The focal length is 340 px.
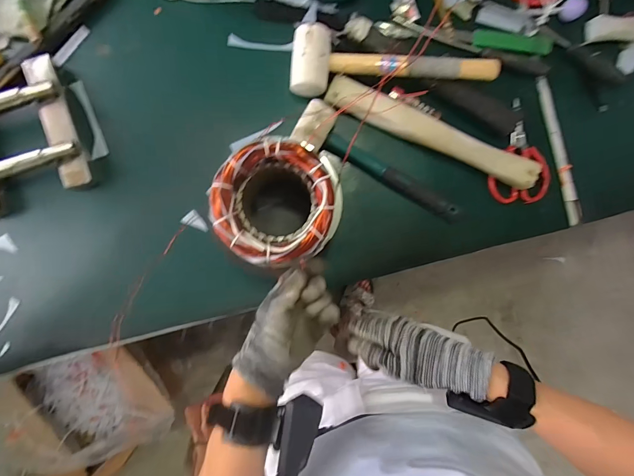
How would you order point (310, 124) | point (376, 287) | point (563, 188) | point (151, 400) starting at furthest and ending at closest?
point (376, 287) > point (151, 400) > point (563, 188) > point (310, 124)

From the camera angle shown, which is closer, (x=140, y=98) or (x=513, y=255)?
(x=140, y=98)

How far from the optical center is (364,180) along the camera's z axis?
0.53m

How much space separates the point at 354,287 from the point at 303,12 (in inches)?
33.64

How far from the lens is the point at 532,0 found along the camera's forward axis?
52.9 cm

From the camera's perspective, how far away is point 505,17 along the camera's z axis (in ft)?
1.74

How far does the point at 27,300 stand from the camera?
20.29 inches

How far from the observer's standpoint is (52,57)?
1.655 ft

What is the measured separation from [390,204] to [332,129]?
0.480 feet

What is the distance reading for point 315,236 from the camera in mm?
361

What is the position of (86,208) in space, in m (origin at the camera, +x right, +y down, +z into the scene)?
(-0.350, -0.045, 0.513)

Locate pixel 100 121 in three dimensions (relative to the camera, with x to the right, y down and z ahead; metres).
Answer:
(-0.337, -0.180, 0.524)

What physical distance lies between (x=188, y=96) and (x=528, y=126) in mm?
543

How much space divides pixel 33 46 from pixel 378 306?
1.12 m

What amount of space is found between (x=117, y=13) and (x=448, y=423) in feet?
2.38

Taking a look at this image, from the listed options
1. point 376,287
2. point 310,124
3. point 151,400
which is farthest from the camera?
point 376,287

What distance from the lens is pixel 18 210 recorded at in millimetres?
510

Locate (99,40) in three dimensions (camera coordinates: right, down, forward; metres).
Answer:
(-0.334, -0.304, 0.519)

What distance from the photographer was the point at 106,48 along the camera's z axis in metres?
0.52

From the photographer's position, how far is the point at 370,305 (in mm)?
1177

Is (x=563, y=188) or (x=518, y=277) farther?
(x=518, y=277)

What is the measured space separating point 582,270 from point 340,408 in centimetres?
139.5

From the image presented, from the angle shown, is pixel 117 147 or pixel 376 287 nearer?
pixel 117 147
